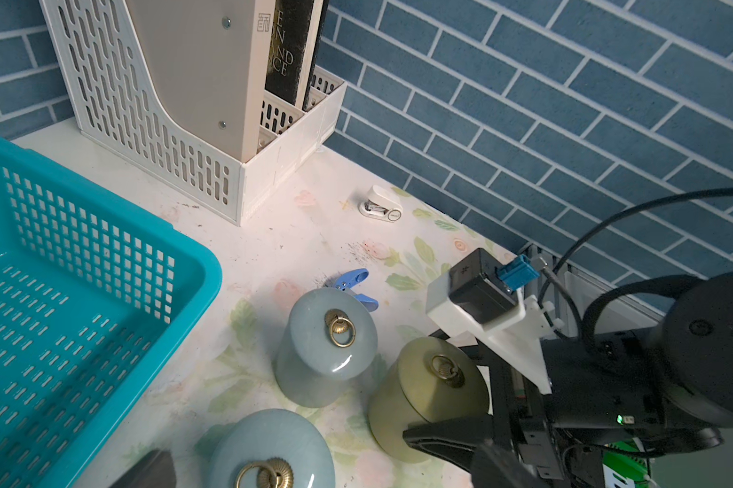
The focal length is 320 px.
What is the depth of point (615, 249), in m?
0.548
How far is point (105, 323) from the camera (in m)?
0.308
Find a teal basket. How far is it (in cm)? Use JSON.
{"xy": [46, 291], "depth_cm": 30.9}
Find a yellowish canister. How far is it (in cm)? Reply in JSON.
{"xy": [431, 389], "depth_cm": 25.6}
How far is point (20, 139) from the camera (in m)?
0.403
